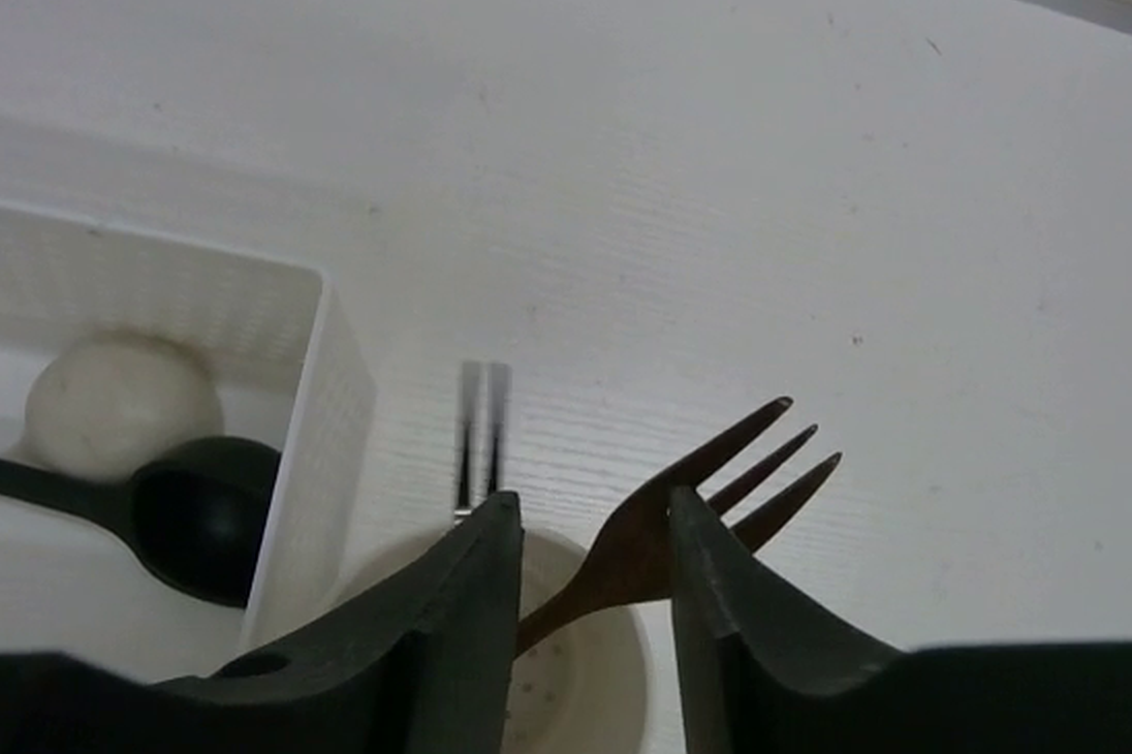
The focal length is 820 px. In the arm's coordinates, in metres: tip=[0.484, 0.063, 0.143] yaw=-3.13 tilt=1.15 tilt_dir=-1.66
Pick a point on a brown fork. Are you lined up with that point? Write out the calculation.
Brown fork: at (626, 567)
Spot straight below the gripper: (567, 530)
Error right in the image ~ 0.012 m
Error up in the image ~ -0.008 m
Image right, in the arm's axes = (cos(yaw), sin(yaw)) = (cos(-3.13), sin(-3.13)) = (-1.000, -0.012)
Image up, in the arm's axes = (-sin(yaw), cos(yaw)) = (0.012, -1.000)
Move = error right * image right + error up * image up = 0.012 * (-1.000, -0.012) + (-0.008) * (0.012, -1.000) = (-0.012, 0.008) m
Goal = tip + move = (0.484, 0.063) + (-0.012, 0.008) = (0.472, 0.071) m
Length of the move = sqrt((-0.012)**2 + 0.008**2) = 0.014 m
Lined up (within 0.02 m)? 0.014 < 0.02, so yes
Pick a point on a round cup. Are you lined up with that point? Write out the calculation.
Round cup: at (575, 707)
Spot straight below the gripper: (567, 530)
Error right in the image ~ 0.007 m
Error up in the image ~ -0.040 m
Image right, in the arm's axes = (cos(yaw), sin(yaw)) = (cos(-3.13), sin(-3.13)) = (-1.000, -0.012)
Image up, in the arm's axes = (-sin(yaw), cos(yaw)) = (0.012, -1.000)
Move = error right * image right + error up * image up = 0.007 * (-1.000, -0.012) + (-0.040) * (0.012, -1.000) = (-0.007, 0.040) m
Goal = tip + move = (0.484, 0.063) + (-0.007, 0.040) = (0.477, 0.103) m
Length of the move = sqrt((-0.007)**2 + 0.040**2) = 0.041 m
Lined up (within 0.02 m)? 0.041 >= 0.02, so no
